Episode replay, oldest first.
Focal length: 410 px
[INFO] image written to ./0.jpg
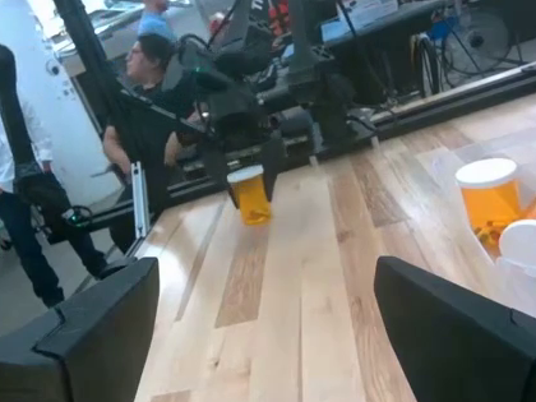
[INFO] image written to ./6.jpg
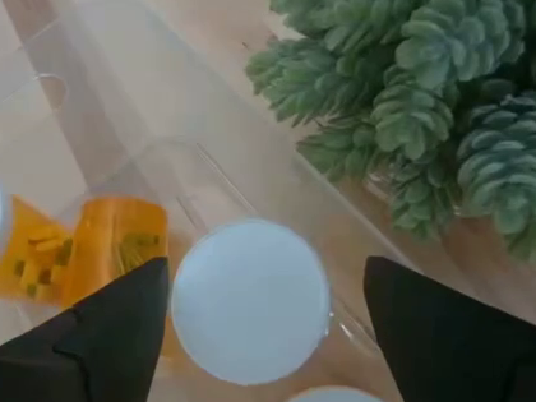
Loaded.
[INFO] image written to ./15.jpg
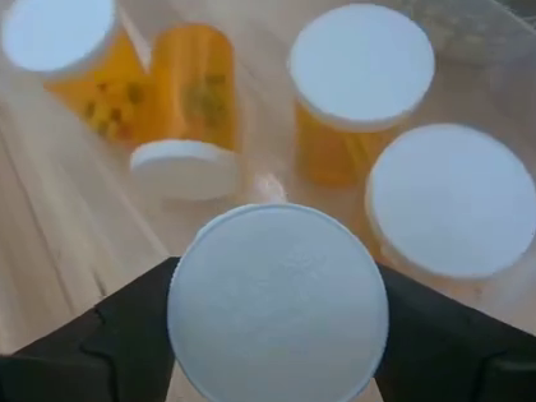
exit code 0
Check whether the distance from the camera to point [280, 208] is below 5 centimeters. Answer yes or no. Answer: no
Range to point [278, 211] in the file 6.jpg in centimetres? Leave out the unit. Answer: 19.8
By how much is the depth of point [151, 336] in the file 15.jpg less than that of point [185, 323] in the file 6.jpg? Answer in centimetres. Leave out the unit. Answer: 3.8
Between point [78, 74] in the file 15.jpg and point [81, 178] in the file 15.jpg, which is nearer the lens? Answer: point [78, 74] in the file 15.jpg
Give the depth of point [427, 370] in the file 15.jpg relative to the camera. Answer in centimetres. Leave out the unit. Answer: 7.5
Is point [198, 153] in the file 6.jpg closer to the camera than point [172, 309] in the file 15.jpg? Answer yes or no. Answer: no
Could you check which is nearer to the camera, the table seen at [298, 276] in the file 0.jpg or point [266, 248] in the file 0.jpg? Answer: table seen at [298, 276] in the file 0.jpg
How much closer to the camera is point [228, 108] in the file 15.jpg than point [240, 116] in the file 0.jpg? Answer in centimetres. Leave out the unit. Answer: 32.1
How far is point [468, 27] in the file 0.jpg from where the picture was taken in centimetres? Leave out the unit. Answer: 317.8
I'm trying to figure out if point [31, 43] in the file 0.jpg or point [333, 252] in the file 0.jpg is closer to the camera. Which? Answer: point [333, 252] in the file 0.jpg
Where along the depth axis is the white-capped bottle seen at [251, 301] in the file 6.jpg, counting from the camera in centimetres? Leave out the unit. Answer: 11.2
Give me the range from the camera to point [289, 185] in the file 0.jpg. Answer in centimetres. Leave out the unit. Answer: 68.5
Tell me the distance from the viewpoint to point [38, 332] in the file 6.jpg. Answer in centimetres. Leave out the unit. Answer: 6.2
